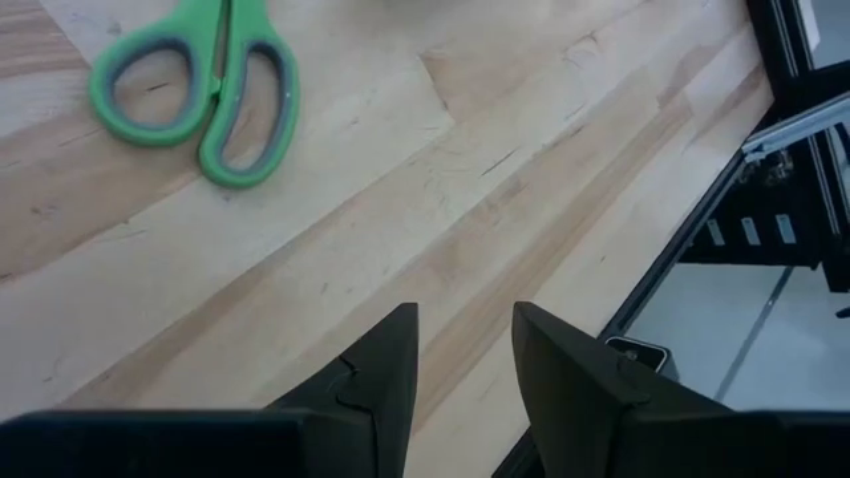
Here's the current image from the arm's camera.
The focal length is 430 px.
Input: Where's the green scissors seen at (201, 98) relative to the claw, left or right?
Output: Left.
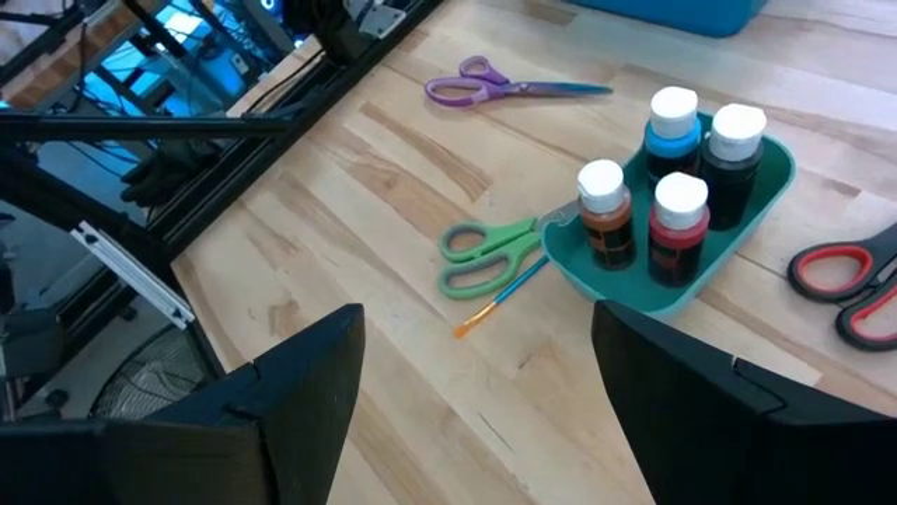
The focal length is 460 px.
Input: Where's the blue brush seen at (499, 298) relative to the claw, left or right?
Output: Right.
